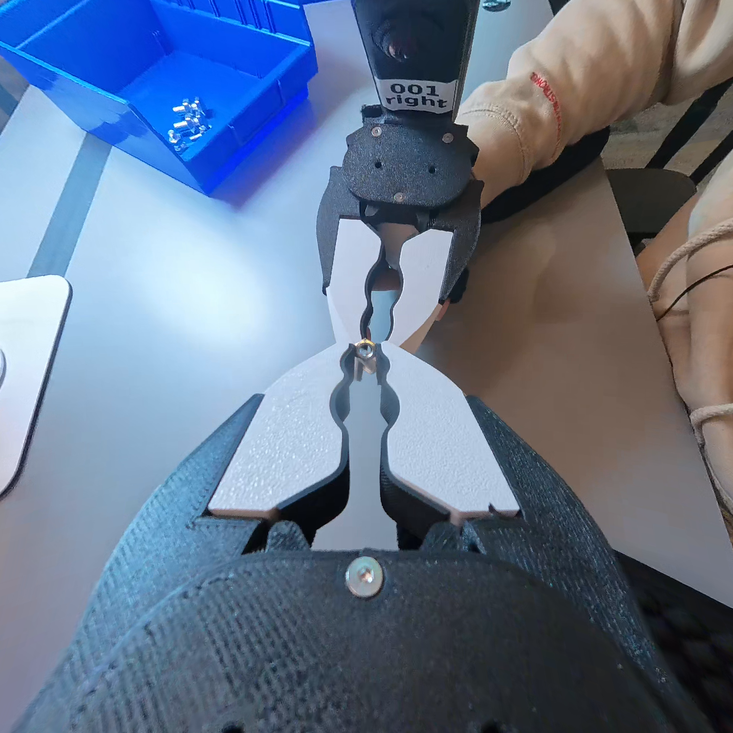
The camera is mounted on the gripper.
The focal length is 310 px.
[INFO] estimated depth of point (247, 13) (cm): 35.1
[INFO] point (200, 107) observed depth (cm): 38.3
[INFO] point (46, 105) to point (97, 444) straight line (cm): 54.1
